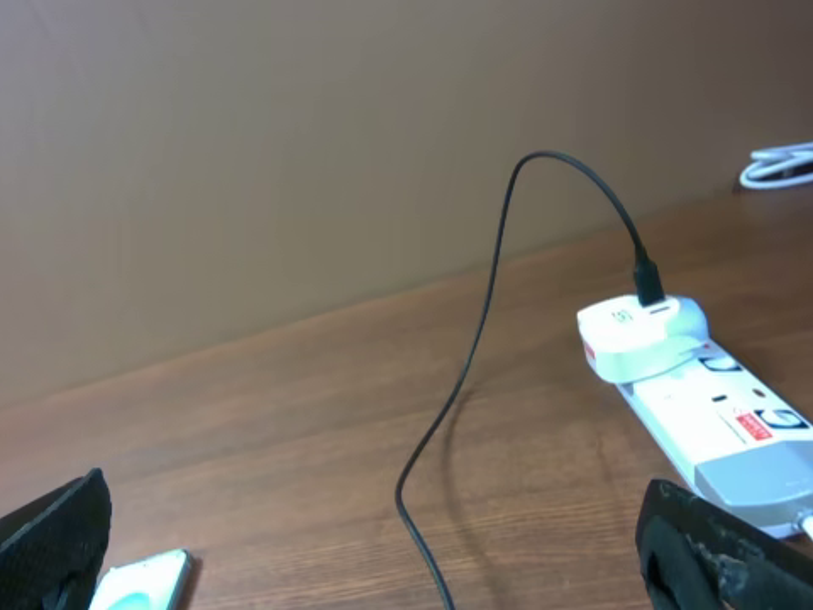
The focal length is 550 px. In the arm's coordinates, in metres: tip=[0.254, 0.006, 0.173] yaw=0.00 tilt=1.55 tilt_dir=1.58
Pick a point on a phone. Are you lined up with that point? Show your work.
Phone: at (139, 585)
Going straight down, the gripper lands: below the image
Error right in the image ≈ -0.225 m
Error up in the image ≈ 0.168 m
Image right, in the arm's axes = (cos(yaw), sin(yaw)) = (cos(0.00), sin(0.00)) = (1.000, 0.000)
Image up, in the arm's axes = (-sin(yaw), cos(yaw)) = (0.000, 1.000)
Move = error right × image right + error up × image up = -0.225 × (1.000, 0.000) + 0.168 × (0.000, 1.000) = (-0.225, 0.168) m
New position = tip + move = (0.254, 0.006) + (-0.225, 0.168) = (0.029, 0.174) m
Distance to move = √((-0.225)² + 0.168²) = 0.281 m
Lined up (within 0.02 m)? 0.281 ≥ 0.02, so no
